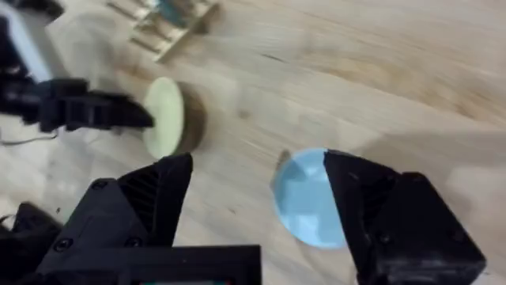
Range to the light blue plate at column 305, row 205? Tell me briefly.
Approximately 351 millimetres.
